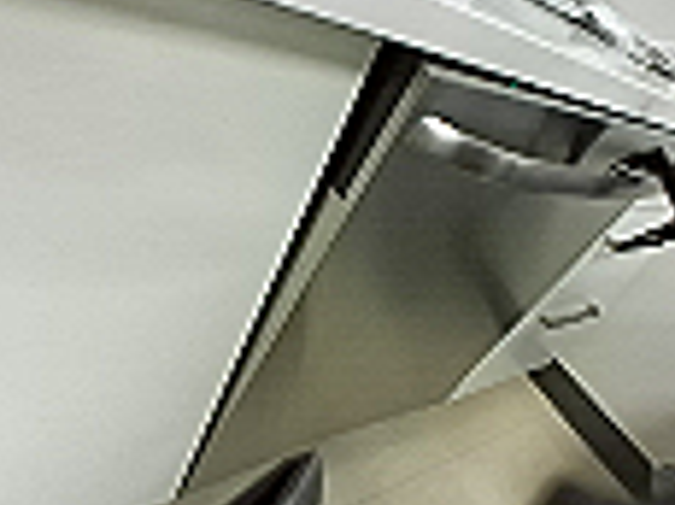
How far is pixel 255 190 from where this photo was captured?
0.467 metres

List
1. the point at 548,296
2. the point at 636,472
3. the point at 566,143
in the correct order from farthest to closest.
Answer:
the point at 636,472 → the point at 548,296 → the point at 566,143

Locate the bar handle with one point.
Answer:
(519,167)

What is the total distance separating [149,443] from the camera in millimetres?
707

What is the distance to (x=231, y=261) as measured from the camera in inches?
20.50

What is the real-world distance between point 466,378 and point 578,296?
1.040 ft

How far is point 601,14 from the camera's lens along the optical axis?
1.055 meters

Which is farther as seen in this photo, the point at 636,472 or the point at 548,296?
the point at 636,472

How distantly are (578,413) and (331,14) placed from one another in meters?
1.419

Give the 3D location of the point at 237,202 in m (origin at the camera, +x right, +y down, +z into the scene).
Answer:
(-0.084, -0.043, 0.469)

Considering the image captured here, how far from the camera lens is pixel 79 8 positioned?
12.55 inches

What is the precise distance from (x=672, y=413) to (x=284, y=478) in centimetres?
147.3

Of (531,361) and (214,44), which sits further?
(531,361)

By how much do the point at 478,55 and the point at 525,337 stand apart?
2.913ft

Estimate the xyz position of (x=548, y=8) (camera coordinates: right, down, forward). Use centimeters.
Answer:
(44.1, -51.0, 106.8)

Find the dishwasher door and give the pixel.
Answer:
(443, 296)

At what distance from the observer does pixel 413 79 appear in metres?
0.439

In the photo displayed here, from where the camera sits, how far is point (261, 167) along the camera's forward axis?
1.483 feet

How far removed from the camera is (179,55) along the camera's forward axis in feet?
1.175
